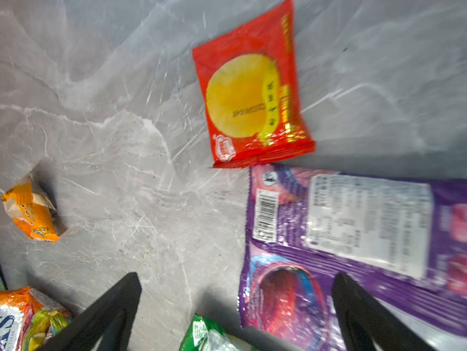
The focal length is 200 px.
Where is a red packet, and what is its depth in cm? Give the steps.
Location: (245, 63)
Edge pixels: (242, 25), (265, 162)
Size in pixels = sqrt((265 - 242)**2 + (162 - 25)**2) = 139 px
Physical size ~ 10.1 cm
Distance from the camera = focal length * physical size / size in pixels = 200 * 10.1 / 139 = 14.5 cm
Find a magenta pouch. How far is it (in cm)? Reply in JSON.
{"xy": [420, 239], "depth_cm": 10.5}
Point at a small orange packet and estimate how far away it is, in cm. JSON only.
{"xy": [26, 202], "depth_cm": 23.5}
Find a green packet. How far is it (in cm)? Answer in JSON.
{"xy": [205, 337], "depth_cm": 17.1}
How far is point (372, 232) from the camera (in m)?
0.118
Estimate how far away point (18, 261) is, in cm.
31.0
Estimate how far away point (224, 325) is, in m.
0.190
